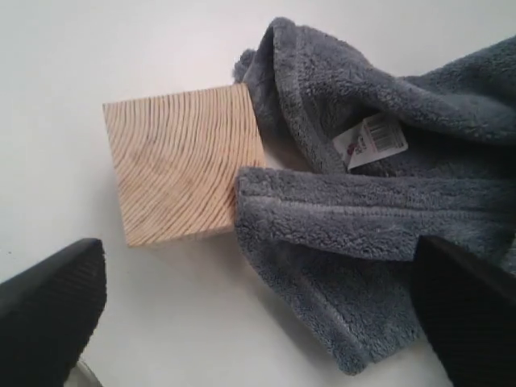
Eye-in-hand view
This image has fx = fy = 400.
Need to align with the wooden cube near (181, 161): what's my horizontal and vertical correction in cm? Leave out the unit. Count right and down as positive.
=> [-4.2, -0.5]
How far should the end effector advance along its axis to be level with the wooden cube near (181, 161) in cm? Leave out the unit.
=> 10.0
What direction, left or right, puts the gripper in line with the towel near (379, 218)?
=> right
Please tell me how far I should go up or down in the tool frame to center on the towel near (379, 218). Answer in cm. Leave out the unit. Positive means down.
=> 3.0
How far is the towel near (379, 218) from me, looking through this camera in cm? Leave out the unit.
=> 22.5
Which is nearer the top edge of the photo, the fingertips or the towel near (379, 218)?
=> the towel near (379, 218)
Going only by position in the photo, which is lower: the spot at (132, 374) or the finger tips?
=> the spot at (132, 374)
